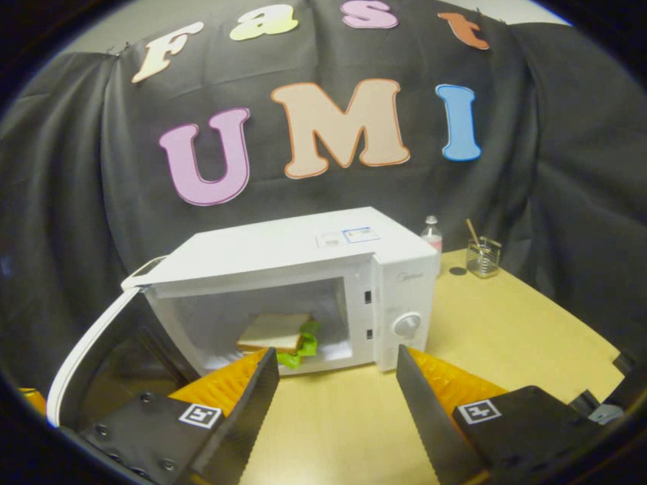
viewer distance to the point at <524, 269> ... 77.4 centimeters
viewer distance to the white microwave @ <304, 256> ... 30.6 centimeters
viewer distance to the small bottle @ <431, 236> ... 59.7 centimeters
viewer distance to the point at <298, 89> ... 53.4 centimeters
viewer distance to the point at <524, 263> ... 76.9 centimeters
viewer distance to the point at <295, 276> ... 29.7 centimeters
